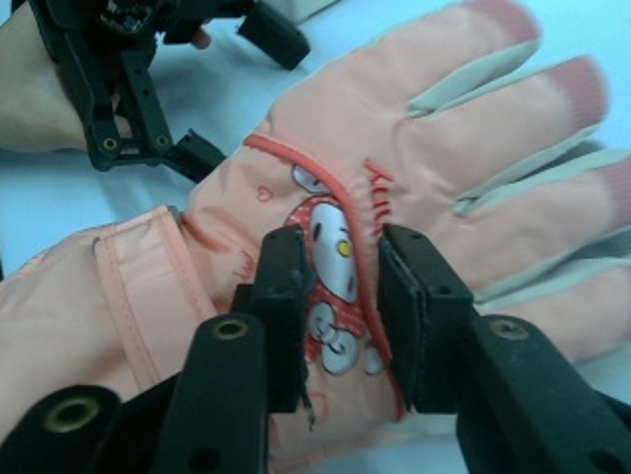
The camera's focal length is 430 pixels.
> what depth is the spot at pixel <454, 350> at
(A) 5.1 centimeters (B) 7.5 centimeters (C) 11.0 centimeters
B
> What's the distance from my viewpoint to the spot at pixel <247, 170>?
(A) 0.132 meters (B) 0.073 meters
A
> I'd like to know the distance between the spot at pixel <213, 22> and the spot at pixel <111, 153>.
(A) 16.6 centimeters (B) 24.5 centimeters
A
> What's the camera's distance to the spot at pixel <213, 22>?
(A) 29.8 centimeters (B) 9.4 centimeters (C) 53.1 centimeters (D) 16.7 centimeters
A
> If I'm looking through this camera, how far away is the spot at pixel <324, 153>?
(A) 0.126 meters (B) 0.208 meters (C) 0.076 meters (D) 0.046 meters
A
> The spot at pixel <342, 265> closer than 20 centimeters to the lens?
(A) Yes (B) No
A
